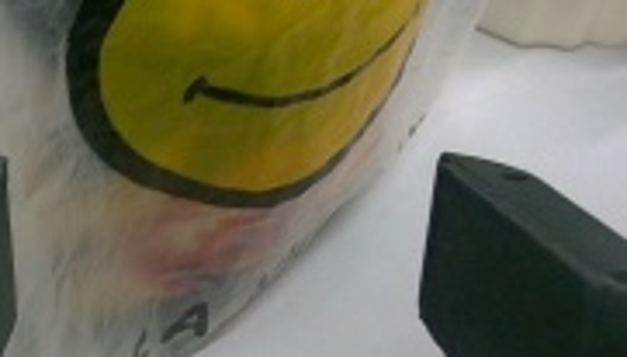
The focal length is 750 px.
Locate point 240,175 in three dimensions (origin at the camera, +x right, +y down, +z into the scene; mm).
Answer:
(-17, -1, 172)

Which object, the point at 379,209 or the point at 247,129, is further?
the point at 379,209

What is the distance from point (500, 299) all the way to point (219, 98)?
7.8 cm

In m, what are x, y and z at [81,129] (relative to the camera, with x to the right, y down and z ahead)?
(-0.042, -0.009, 0.133)

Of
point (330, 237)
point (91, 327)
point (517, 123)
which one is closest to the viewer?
point (91, 327)

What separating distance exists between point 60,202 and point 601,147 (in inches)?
9.77

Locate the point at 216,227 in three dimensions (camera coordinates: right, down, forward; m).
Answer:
(-0.023, 0.011, 0.176)

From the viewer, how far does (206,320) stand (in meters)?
0.20

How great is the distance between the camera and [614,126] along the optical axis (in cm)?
34.1

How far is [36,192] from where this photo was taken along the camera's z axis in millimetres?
131

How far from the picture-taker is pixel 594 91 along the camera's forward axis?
0.36 meters

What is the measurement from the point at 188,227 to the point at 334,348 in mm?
73

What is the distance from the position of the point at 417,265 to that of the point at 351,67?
0.308 feet

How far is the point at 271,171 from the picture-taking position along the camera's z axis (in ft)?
0.59

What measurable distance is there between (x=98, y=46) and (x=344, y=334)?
12.8cm

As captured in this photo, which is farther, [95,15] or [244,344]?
[244,344]

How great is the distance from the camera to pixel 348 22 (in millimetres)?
171

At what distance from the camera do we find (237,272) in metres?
0.20

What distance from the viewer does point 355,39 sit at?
0.18 metres

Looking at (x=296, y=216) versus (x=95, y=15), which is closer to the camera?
(x=95, y=15)

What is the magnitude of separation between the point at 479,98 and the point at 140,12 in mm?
242

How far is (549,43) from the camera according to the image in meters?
0.39

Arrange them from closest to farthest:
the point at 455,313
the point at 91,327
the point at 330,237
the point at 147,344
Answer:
the point at 455,313 < the point at 91,327 < the point at 147,344 < the point at 330,237
